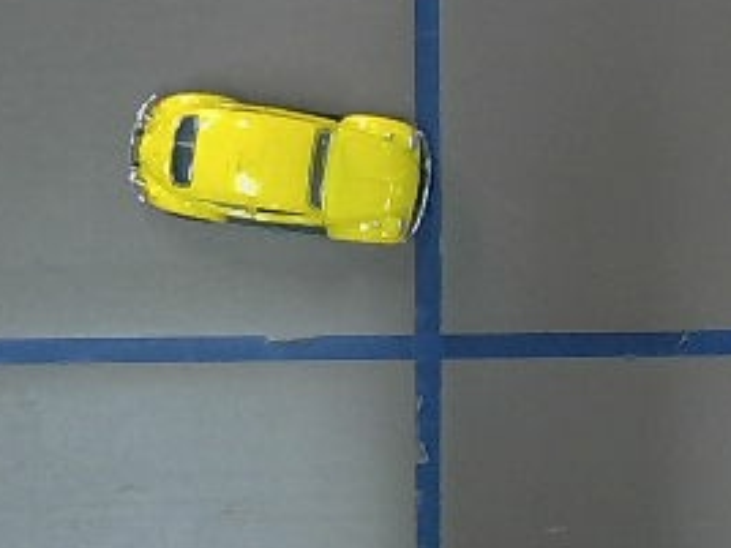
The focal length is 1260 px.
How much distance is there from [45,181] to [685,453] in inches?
10.82

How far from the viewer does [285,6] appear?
0.50 m

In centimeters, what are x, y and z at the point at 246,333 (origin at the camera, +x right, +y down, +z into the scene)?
(-4.7, 2.4, 49.9)

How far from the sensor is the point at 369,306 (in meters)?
0.50

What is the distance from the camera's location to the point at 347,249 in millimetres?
499

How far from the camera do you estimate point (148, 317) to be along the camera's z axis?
498 mm

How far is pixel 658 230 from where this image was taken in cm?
49.7

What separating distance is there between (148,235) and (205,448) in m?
0.09

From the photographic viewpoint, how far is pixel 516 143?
1.632 ft

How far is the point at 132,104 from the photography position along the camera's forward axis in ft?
1.63

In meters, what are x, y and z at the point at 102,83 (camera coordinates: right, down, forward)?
(-0.102, -0.074, 0.497)

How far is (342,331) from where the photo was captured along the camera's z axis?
499 millimetres

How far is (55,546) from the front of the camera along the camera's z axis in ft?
1.64

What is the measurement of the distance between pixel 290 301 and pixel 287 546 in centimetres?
9.8

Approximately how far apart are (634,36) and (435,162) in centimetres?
9.1

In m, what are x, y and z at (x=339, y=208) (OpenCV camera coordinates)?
(-0.010, -0.024, 0.469)

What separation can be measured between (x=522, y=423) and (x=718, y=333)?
8.6 cm

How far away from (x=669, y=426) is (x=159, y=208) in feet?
0.72
